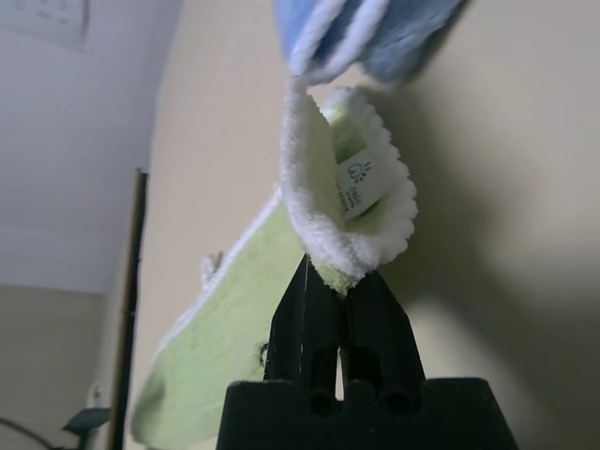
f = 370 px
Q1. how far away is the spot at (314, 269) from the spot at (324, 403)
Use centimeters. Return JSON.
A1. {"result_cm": 4.1}

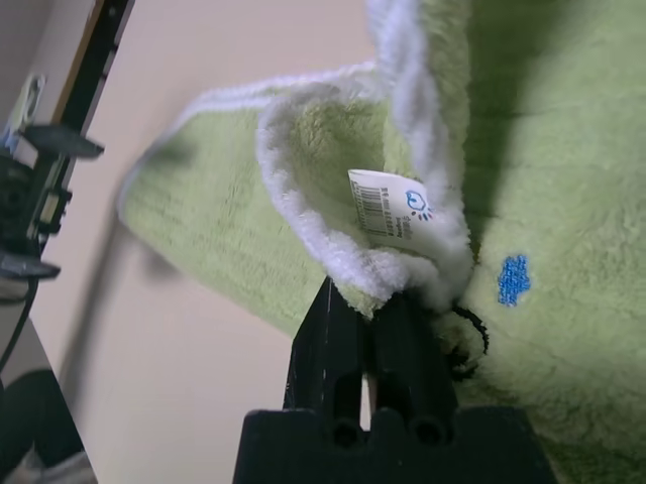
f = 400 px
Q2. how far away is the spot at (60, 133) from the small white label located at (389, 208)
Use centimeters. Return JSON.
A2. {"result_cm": 24.6}

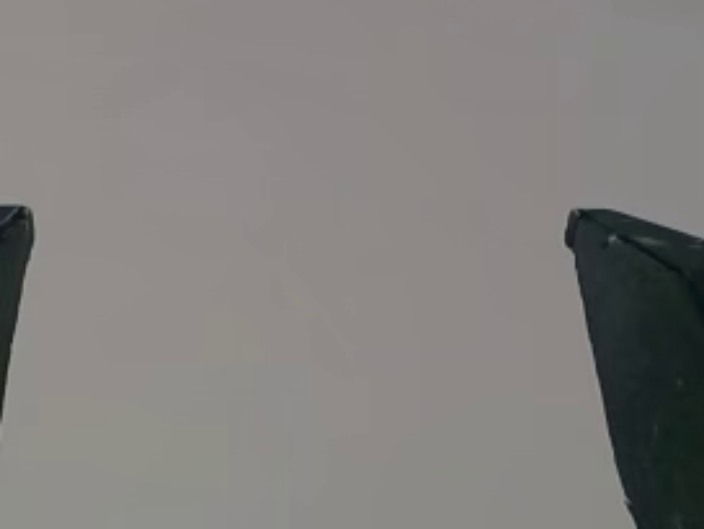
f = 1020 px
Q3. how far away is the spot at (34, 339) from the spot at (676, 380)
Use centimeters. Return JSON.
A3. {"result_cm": 17.6}

